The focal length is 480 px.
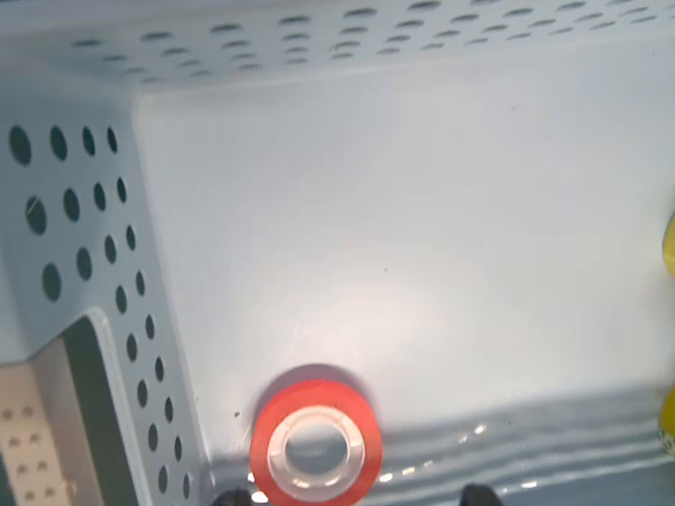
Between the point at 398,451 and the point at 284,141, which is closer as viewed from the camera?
the point at 284,141

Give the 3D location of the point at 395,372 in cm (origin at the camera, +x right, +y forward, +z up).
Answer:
(2.5, 20.6, -4.6)

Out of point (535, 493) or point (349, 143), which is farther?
point (535, 493)

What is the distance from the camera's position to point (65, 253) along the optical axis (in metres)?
0.125

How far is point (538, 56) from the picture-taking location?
0.572ft

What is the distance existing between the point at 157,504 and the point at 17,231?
0.313 feet

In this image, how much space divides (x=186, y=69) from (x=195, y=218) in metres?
0.056

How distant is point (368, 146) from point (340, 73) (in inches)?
1.07

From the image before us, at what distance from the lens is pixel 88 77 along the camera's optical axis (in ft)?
0.438

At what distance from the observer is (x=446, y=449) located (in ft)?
0.715

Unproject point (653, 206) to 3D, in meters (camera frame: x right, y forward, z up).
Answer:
(0.132, 0.194, 0.018)

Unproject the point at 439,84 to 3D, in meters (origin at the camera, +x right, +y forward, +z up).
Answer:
(0.039, 0.175, 0.059)

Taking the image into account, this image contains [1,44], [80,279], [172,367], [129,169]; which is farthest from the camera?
[172,367]

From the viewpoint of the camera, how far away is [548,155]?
0.185 m

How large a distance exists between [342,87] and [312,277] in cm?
6.9

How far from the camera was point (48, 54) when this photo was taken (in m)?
0.108

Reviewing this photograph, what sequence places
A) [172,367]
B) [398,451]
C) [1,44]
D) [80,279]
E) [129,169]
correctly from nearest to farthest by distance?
[1,44], [80,279], [129,169], [172,367], [398,451]

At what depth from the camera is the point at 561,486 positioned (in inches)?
8.95

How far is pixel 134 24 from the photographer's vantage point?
0.097m

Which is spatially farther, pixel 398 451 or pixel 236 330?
pixel 398 451

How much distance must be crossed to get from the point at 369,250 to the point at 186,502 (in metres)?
0.108

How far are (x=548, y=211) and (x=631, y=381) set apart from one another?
0.086 metres

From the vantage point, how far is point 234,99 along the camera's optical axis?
17.2 cm
